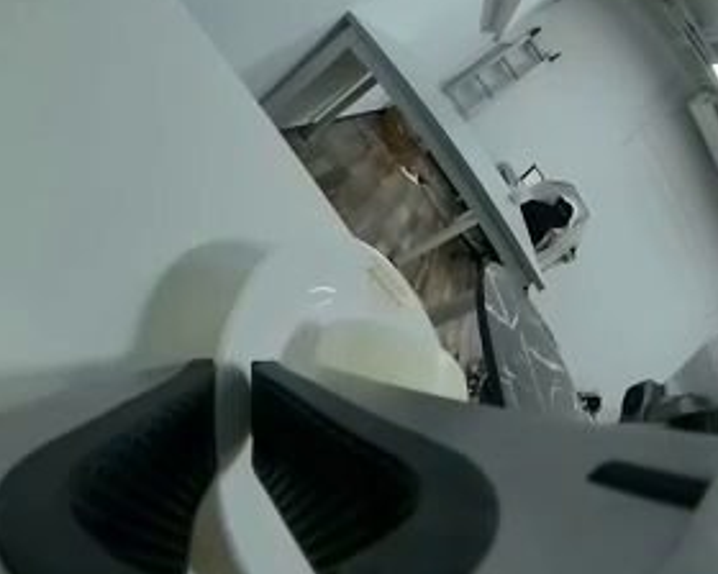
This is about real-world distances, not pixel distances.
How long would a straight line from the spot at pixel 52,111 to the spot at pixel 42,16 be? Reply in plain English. A string stretched from the spot at pixel 52,111 to the spot at pixel 42,16 would measure 0.06 m.
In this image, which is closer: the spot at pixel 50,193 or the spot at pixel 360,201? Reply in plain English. Comparing how far the spot at pixel 50,193 and the spot at pixel 360,201 are from the camera, the nearer is the spot at pixel 50,193.
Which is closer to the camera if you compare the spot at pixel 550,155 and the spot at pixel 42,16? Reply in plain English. Between the spot at pixel 550,155 and the spot at pixel 42,16, the one closer to the camera is the spot at pixel 42,16.
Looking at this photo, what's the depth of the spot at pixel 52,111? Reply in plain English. Relative to the camera, the spot at pixel 52,111 sits at a depth of 0.10 m.
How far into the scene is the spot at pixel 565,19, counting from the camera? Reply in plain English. The spot at pixel 565,19 sits 3.65 m from the camera.
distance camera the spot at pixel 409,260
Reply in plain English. The spot at pixel 409,260 is at a depth of 2.42 m.
